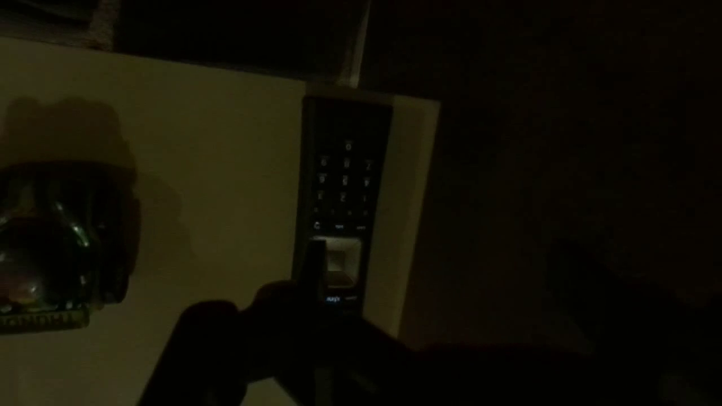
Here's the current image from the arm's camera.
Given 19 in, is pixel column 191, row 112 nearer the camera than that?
Yes

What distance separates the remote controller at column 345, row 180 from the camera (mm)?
240 mm

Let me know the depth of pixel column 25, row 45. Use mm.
203 mm

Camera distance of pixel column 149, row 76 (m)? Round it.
0.22 m

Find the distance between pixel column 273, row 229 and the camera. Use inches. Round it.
10 in

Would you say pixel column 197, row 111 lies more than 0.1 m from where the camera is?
Yes

